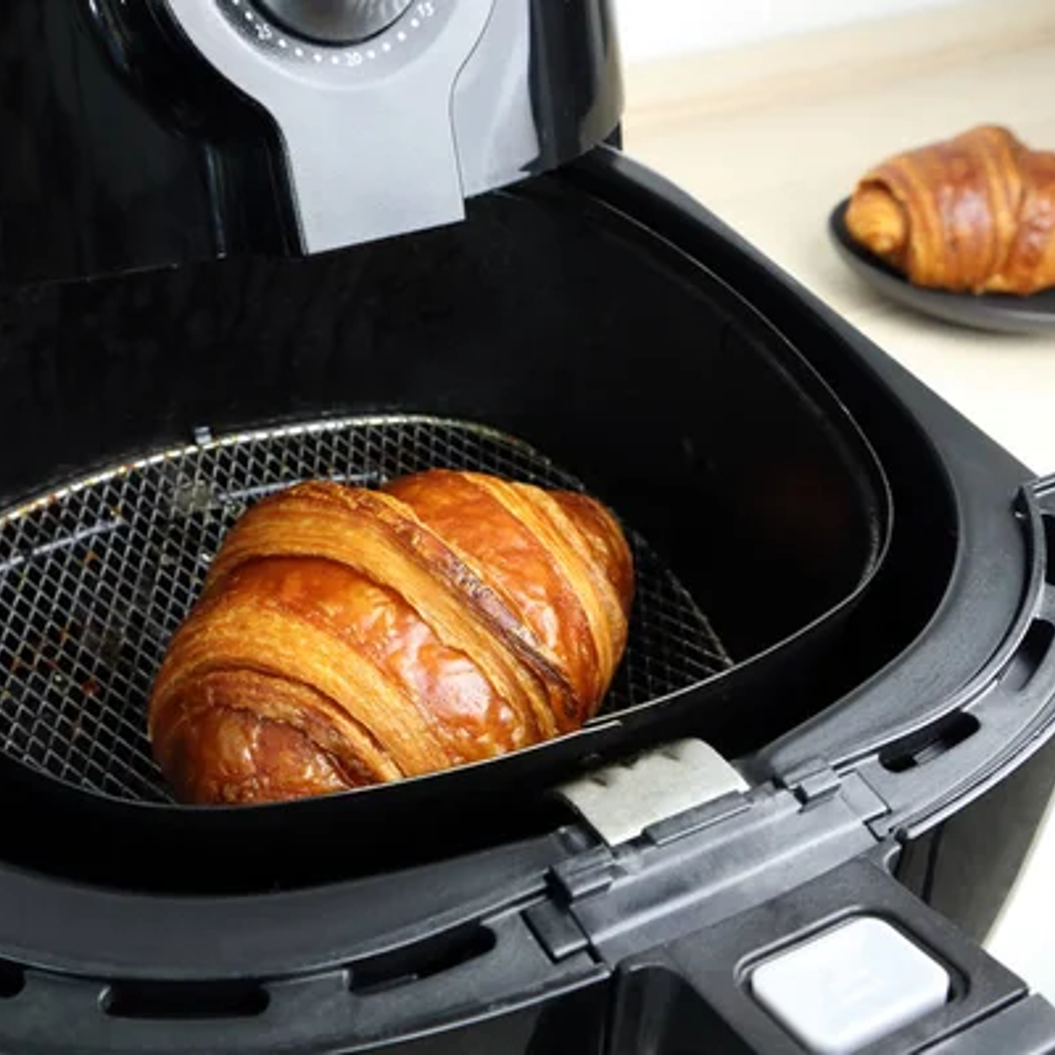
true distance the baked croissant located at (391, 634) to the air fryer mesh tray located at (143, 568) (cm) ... 9.2
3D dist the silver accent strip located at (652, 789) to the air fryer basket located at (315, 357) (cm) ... 19.6
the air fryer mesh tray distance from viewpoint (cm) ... 53.1
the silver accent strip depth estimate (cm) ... 38.5
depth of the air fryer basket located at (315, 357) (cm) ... 55.2
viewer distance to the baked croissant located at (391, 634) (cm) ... 45.9
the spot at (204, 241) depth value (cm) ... 41.9
